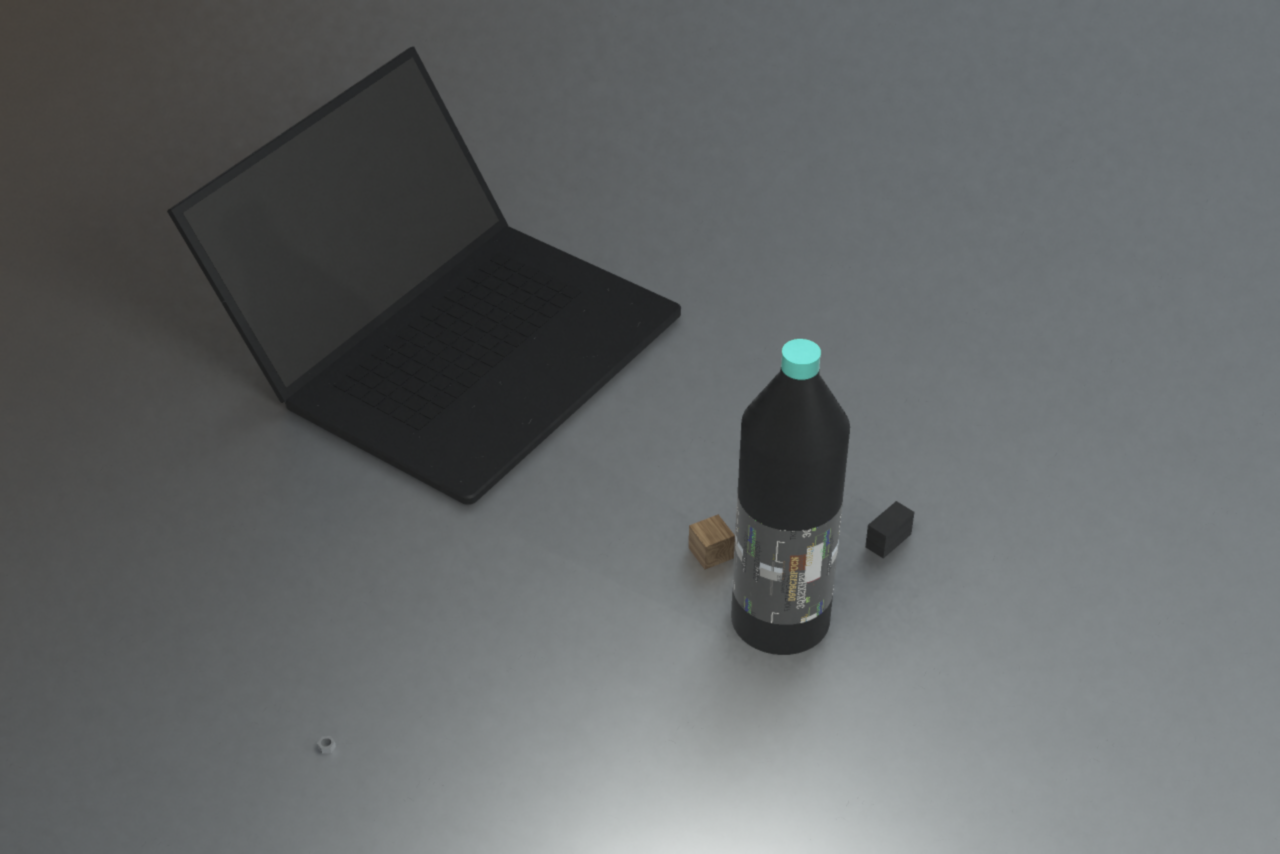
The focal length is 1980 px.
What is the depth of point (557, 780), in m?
1.628
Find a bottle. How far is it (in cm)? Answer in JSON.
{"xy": [789, 507], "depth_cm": 160.3}
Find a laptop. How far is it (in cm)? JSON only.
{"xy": [408, 289], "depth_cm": 205.9}
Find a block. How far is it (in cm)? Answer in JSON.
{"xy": [711, 541], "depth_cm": 178.5}
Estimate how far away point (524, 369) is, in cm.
198.3
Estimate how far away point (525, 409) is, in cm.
194.0
